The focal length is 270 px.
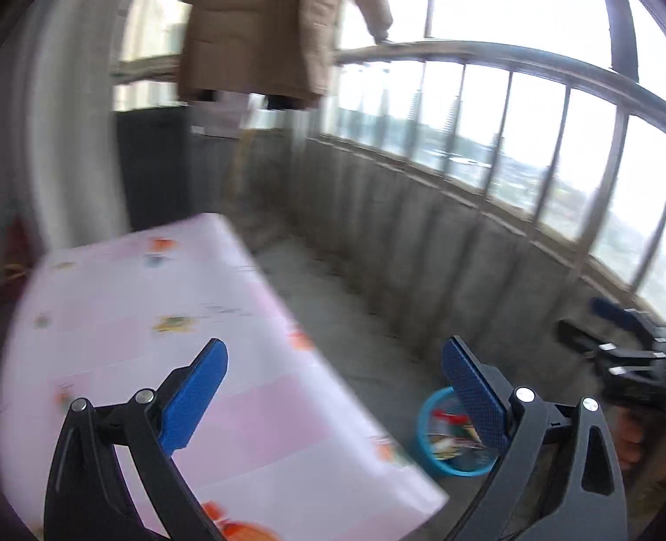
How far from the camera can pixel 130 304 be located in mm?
354

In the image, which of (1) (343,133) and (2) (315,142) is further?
(2) (315,142)

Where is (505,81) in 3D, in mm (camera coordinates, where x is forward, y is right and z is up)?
(432, 421, 463)

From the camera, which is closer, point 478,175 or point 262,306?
point 262,306

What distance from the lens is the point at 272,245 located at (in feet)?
4.775

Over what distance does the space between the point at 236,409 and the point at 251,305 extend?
0.171m

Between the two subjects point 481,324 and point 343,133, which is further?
point 343,133

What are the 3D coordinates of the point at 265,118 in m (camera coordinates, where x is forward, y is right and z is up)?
(1.464, -0.430, 0.957)

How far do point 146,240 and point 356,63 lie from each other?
0.971 m

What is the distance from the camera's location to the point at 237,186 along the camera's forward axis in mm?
1613

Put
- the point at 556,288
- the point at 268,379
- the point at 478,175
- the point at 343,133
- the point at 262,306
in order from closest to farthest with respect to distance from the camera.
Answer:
the point at 268,379, the point at 262,306, the point at 556,288, the point at 478,175, the point at 343,133

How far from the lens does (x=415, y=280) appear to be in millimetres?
912

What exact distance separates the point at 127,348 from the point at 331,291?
0.952 metres

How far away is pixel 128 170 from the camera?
29.80 inches

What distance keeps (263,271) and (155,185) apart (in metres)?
0.644

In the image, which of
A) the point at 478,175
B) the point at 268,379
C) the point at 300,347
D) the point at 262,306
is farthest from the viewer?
the point at 478,175

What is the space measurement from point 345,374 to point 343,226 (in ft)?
2.174

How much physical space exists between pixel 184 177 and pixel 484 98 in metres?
1.070

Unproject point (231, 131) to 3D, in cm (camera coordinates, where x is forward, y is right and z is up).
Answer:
(123.2, -54.6, 74.0)

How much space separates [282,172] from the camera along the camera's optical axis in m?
1.648

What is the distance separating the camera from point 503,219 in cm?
58.8

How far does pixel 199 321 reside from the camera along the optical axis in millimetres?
353

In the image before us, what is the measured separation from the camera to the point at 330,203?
4.139ft
